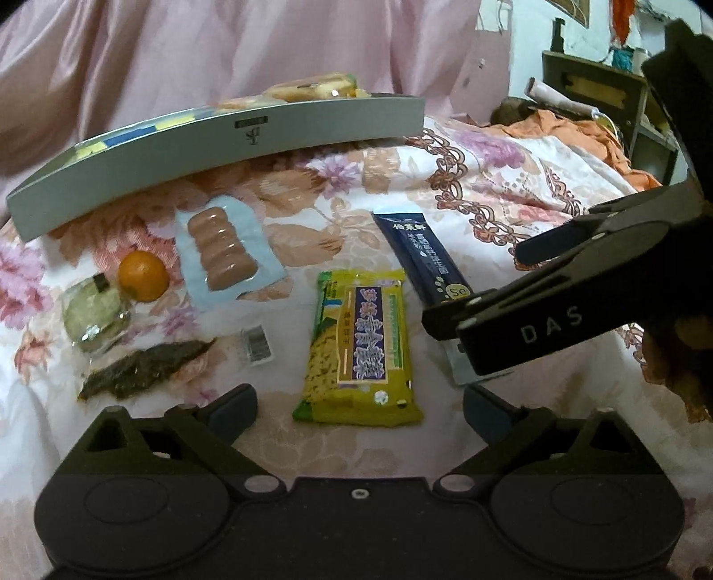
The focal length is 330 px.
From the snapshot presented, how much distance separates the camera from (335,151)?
0.256m

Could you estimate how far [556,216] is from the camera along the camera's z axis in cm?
31.3

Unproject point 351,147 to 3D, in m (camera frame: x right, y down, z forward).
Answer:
(-0.007, -0.137, 0.262)

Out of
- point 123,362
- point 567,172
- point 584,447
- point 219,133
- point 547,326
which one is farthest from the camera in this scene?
point 567,172

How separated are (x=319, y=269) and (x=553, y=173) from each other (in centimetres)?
36.3

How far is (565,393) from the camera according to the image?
15.4cm

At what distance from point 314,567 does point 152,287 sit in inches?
8.10

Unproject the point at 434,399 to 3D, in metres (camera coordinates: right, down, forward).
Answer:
(0.037, 0.046, 0.158)

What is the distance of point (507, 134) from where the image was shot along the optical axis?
58.5 centimetres

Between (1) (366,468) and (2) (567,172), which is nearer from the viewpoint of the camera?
(1) (366,468)

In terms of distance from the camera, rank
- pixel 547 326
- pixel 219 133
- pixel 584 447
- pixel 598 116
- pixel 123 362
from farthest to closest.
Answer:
pixel 598 116
pixel 219 133
pixel 123 362
pixel 547 326
pixel 584 447

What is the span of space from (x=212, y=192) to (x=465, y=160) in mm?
236

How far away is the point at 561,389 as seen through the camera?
15.6 centimetres

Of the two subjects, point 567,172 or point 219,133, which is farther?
point 567,172

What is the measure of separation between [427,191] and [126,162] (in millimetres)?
263

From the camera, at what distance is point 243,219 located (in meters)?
0.226

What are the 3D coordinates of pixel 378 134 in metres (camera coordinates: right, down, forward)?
(0.015, -0.146, 0.255)

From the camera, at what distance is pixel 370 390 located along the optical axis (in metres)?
0.147

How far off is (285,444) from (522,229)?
27.6 cm

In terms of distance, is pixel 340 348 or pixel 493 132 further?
pixel 493 132

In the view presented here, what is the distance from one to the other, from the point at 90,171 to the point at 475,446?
0.263m

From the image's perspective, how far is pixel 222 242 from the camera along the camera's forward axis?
0.691 ft

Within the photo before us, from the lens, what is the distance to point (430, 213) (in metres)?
0.293
